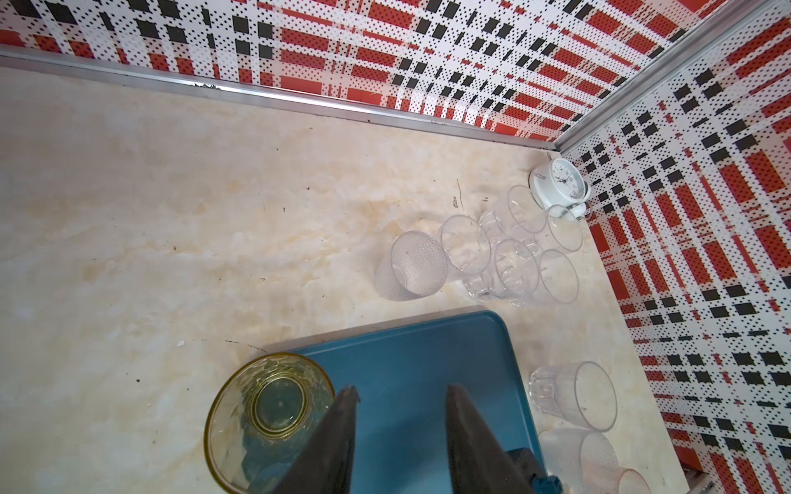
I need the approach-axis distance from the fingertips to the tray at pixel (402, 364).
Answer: Around 208 millimeters
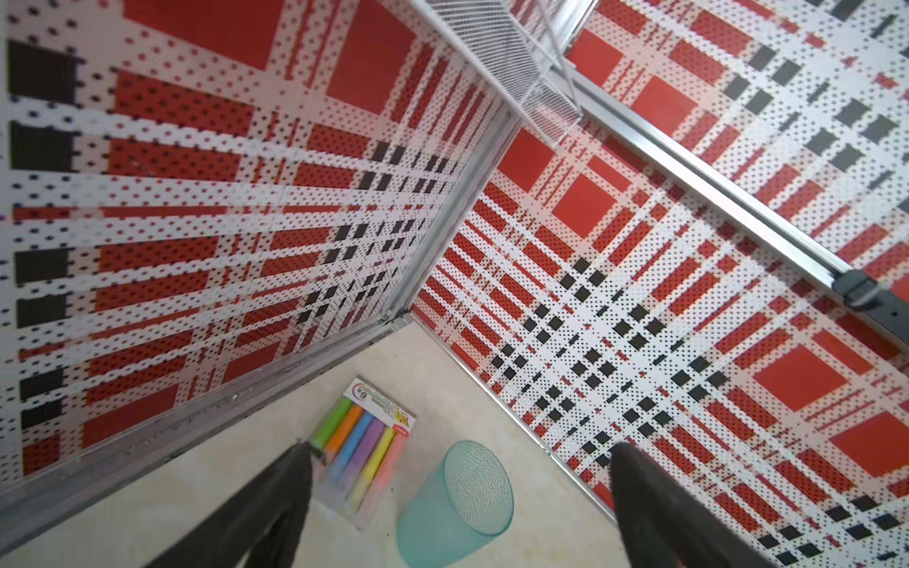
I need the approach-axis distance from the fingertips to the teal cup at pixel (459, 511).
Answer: Around 95 millimeters
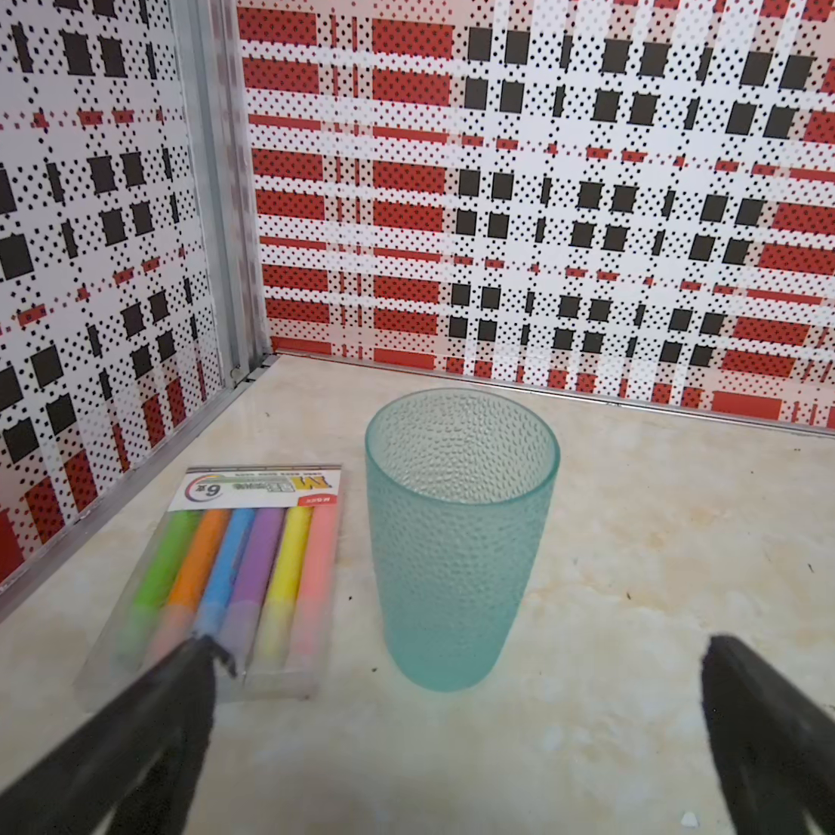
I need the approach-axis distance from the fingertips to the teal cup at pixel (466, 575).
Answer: Around 76 millimeters
